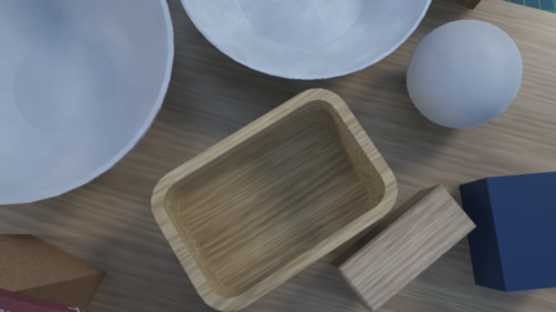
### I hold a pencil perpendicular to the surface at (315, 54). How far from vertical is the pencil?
44°

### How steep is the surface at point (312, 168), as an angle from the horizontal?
0°

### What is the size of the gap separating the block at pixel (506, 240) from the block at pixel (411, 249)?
1.1cm

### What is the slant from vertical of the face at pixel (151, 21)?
31°

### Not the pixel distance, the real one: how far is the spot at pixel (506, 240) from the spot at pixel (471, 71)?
9.9cm

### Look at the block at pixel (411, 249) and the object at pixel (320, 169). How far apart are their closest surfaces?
0.8cm

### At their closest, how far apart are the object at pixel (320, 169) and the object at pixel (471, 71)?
4.4cm

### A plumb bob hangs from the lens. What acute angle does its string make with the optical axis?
10°

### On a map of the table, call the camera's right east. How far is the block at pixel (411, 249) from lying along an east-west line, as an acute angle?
38°

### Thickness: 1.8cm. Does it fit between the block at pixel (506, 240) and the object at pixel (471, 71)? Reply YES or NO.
YES

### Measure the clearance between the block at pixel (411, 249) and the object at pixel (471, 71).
3.9cm

